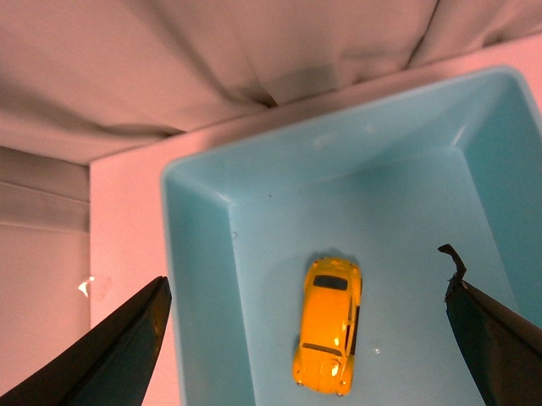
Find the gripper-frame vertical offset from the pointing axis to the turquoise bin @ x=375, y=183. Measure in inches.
down by 2.3
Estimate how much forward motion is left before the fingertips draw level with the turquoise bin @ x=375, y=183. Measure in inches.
7.3
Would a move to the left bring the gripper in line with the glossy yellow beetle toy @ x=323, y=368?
no
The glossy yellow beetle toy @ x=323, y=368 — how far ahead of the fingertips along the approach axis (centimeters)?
7.2
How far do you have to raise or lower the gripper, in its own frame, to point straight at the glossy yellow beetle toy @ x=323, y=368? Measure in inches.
down by 5.9
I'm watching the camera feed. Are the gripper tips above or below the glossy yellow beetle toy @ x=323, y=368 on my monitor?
above
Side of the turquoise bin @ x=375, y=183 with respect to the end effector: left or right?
right
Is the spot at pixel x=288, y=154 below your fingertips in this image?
no
